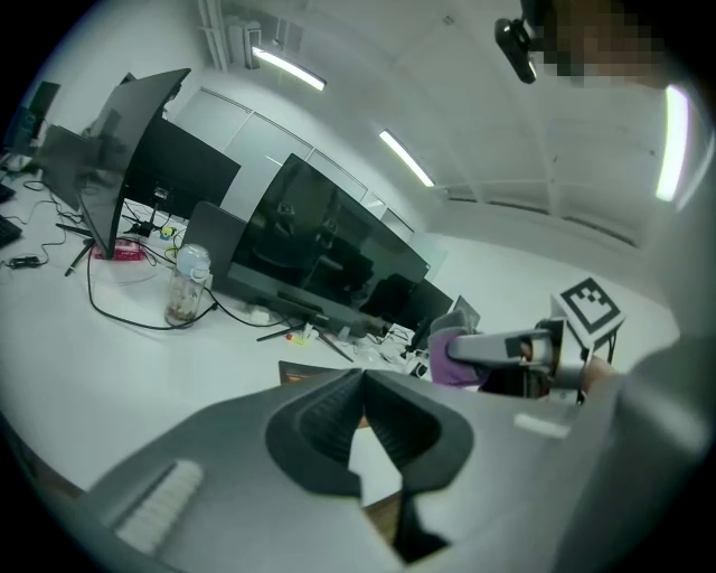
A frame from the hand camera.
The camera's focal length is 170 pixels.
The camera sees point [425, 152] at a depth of 260.0 cm.
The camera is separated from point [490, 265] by 248.8 cm.
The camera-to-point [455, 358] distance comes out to 15.8 cm.
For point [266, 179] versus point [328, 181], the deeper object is point [266, 179].
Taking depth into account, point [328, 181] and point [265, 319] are 44.2 cm apart.
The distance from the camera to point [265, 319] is 48.2 cm.
